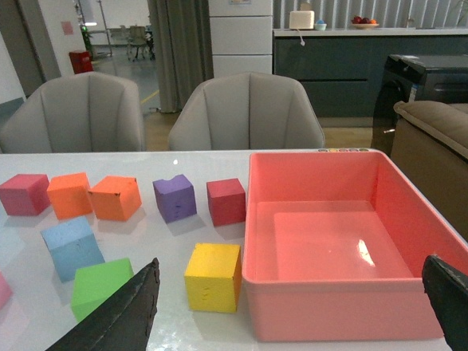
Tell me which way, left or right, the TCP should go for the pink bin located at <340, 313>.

My answer: right.

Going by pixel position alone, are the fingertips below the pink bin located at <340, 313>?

No.

